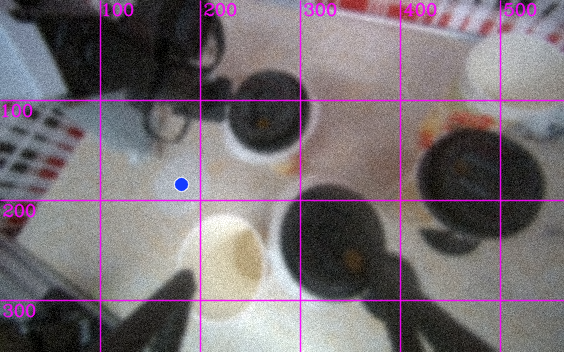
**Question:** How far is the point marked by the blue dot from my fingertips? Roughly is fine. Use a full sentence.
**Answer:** The separation between the fingertips and the point marked by the blue dot measures 0.37 metres.

